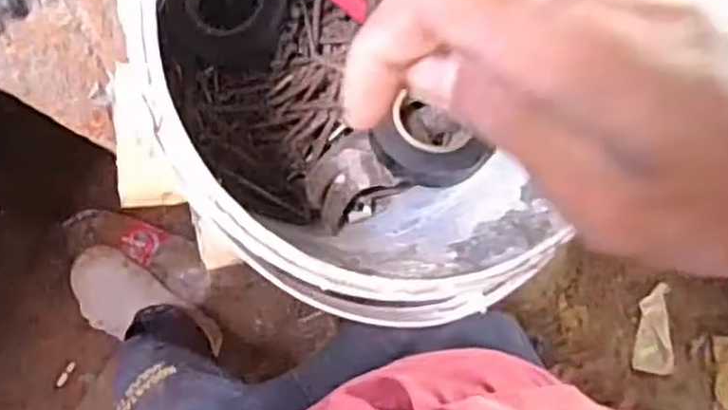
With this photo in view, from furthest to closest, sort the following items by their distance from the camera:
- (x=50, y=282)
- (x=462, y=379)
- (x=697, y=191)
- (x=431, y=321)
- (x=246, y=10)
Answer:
(x=50, y=282)
(x=462, y=379)
(x=246, y=10)
(x=431, y=321)
(x=697, y=191)

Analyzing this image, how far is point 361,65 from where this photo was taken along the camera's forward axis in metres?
0.211

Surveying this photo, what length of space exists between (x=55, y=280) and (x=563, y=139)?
1.309m

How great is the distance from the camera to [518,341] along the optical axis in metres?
0.664

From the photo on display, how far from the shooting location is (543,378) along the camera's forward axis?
57.3cm

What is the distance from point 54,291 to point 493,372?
3.288 feet

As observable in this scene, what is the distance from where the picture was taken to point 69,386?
133.4cm

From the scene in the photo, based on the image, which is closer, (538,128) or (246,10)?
(538,128)

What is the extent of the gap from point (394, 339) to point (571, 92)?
52.5 centimetres

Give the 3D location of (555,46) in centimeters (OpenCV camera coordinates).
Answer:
(4.3, -3.6, 16.9)

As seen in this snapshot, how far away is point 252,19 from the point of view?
0.366 m

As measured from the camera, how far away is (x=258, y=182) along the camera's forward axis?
1.281ft

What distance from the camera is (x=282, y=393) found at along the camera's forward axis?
2.212 ft

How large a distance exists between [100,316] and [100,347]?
105 mm

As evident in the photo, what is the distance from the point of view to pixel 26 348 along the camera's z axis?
1329 mm

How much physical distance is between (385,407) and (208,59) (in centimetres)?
30.0

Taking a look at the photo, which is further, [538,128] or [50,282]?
[50,282]

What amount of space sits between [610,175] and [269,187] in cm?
24.0

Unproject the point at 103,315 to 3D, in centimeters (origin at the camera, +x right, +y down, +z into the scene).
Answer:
(-44.4, 18.5, 128.7)

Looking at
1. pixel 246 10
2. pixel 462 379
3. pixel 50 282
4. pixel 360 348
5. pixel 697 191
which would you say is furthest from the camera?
pixel 50 282

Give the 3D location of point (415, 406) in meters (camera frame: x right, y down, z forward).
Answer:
(0.034, 0.136, 0.537)

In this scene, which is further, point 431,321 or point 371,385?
point 371,385

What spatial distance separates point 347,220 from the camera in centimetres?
39.1
